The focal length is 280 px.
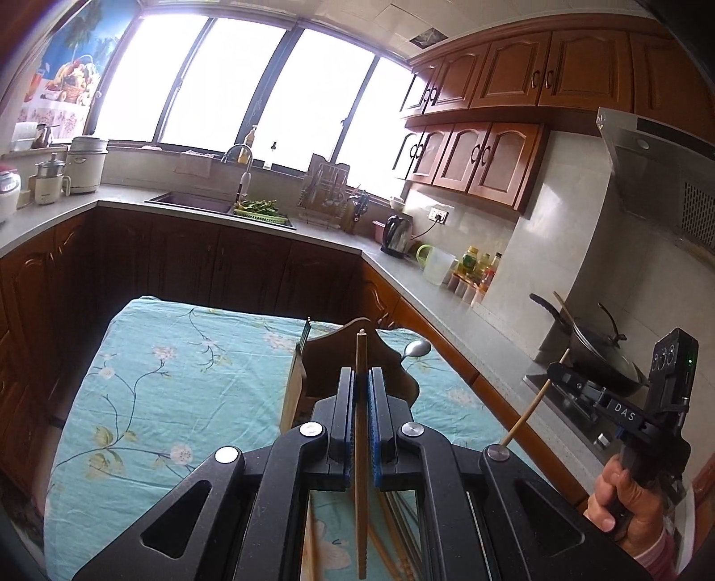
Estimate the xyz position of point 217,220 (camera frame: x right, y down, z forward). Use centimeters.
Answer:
(-64.8, -38.7, 107.2)

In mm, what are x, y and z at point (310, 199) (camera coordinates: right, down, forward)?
(-304, -633, 1539)

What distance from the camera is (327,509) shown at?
0.261 m

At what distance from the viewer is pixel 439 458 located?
0.216ft

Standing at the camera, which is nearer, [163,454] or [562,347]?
[163,454]

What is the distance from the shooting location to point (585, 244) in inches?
26.89

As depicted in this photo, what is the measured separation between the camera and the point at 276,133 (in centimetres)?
157.0

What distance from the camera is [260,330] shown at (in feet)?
1.793

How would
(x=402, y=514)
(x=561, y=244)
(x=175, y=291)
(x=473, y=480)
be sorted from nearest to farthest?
(x=473, y=480) < (x=402, y=514) < (x=561, y=244) < (x=175, y=291)

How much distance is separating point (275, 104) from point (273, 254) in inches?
46.57

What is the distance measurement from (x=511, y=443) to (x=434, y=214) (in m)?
1.625

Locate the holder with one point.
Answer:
(312, 384)

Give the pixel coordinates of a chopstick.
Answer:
(361, 425)

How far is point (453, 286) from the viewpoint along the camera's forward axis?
1.278 metres

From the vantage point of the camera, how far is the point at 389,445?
75 mm

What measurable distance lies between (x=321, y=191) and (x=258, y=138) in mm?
619

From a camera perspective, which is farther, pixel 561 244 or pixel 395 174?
pixel 395 174

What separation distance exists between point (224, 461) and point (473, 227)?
164.9cm

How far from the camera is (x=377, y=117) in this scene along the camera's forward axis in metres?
1.753
